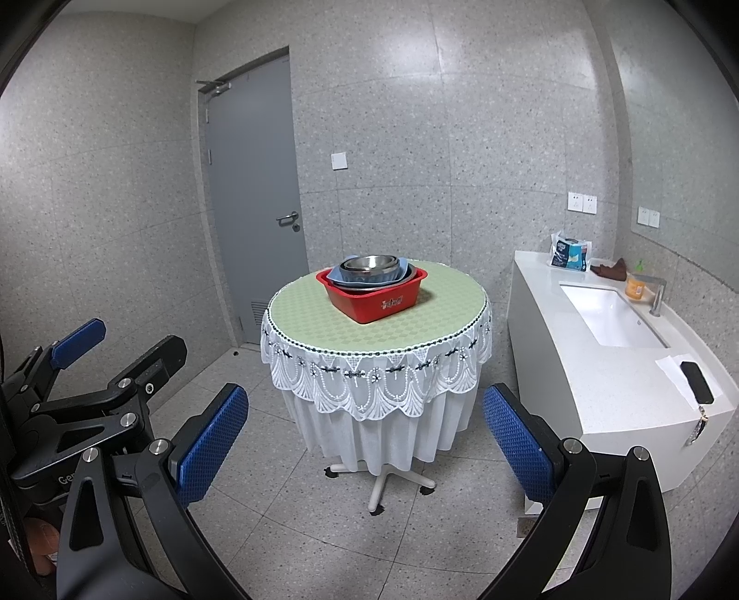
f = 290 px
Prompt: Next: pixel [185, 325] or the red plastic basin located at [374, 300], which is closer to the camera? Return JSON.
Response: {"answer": "red plastic basin located at [374, 300]"}

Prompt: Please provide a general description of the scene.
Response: The photo shows a room with grey speckled walls, a tiled floor and a closed grey door. A cloth-covered round table stands near the centre with a stack of containers on it, and a white counter with a sink is on the right. Black gripper arms with blue pads are visible in the foreground.

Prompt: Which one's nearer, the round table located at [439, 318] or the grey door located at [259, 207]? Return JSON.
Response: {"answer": "round table"}

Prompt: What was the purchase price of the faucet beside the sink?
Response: This cannot be determined from the photo.

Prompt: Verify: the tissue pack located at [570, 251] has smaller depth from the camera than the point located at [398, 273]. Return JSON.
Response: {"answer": false}

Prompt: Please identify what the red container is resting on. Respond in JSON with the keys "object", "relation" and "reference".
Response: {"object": "red container", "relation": "on", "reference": "round table"}

